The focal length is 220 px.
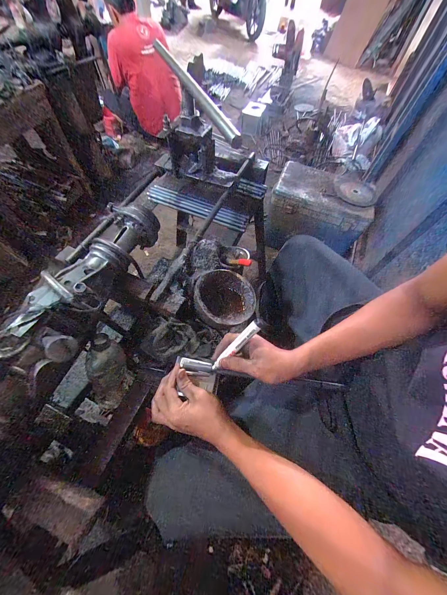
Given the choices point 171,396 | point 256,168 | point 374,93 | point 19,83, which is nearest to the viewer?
point 171,396

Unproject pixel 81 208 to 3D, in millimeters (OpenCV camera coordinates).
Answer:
(-877, -549, 1370)

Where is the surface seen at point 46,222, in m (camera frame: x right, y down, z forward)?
(-1.010, -0.430, 1.267)

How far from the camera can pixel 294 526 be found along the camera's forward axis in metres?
0.27

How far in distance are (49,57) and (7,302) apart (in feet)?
4.18

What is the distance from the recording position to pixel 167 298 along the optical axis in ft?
1.41

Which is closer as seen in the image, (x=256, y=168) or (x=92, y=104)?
(x=256, y=168)

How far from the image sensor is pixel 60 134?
4.256 ft

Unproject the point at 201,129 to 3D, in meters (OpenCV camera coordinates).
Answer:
(-0.048, -0.369, 0.486)

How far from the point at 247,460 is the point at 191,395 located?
0.12 metres

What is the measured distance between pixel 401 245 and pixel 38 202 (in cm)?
179.2

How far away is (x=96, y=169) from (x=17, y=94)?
0.55m

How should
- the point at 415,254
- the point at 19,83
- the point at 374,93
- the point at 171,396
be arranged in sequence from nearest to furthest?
the point at 171,396 → the point at 415,254 → the point at 19,83 → the point at 374,93

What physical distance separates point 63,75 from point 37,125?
0.999ft

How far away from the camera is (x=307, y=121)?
1997 mm

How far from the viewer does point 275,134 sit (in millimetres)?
2105

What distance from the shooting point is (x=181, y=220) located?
1.02 m

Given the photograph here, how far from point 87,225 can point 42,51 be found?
82.3cm

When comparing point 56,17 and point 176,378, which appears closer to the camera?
point 176,378

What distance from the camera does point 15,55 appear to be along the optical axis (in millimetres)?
1032

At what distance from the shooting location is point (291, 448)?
37.2cm

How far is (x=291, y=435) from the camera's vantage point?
1.258 feet
